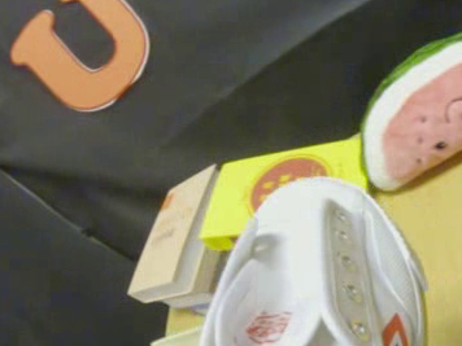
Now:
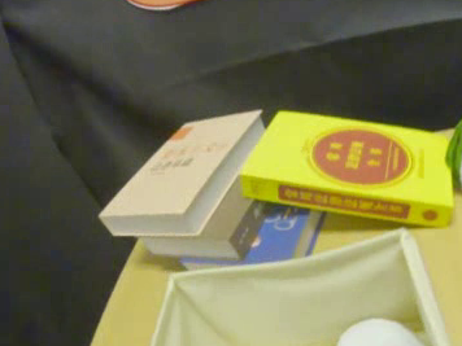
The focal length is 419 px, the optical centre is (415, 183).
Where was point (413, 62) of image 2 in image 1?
[329, 68]
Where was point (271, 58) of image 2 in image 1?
[210, 109]
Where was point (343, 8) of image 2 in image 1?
[242, 46]
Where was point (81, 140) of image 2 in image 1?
[104, 222]
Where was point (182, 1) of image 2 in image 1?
[117, 94]
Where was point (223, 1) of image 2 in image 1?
[148, 80]
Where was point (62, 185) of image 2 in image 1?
[106, 264]
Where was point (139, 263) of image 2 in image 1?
[178, 313]
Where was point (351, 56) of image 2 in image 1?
[272, 83]
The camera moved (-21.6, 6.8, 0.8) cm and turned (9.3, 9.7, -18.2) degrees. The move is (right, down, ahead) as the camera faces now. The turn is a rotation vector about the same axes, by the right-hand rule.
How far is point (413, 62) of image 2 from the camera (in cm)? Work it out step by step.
Same point in image 1: (329, 68)
Lens distortion: too large to triangulate
Depth by eye: about 74.3 cm
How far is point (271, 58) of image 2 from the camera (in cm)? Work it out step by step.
Same point in image 1: (210, 109)
Lens distortion: too large to triangulate
Depth by eye: about 70.2 cm
